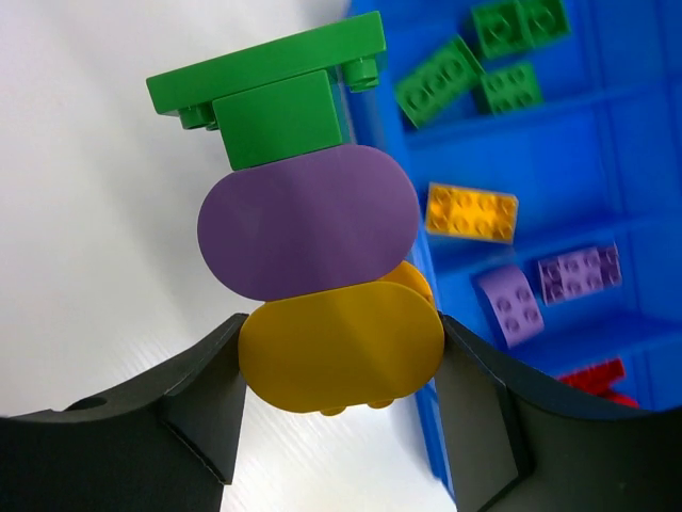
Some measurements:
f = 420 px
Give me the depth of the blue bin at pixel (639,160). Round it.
29 cm

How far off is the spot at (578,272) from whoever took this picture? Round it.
30 cm

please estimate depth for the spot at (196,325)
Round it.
28 cm

